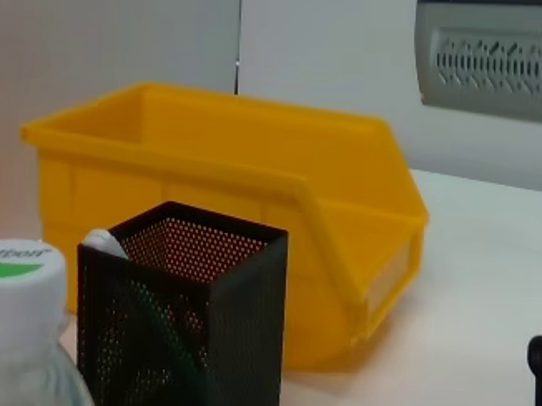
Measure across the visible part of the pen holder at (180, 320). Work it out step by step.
Actual size ≈ 9.6 cm
Edge pixels: (78, 341), (281, 341)
Size in pixels = 281 − 78 = 203 px
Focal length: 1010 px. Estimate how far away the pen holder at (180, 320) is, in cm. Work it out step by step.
Depth = focal length × actual size ÷ size in pixels = 1010 × 9.6 ÷ 203 = 47.8 cm
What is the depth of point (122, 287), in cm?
44.5
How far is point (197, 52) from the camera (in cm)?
92.7
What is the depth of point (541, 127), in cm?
94.4
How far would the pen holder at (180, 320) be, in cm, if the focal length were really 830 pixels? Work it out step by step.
Depth = focal length × actual size ÷ size in pixels = 830 × 9.6 ÷ 203 = 39.3 cm
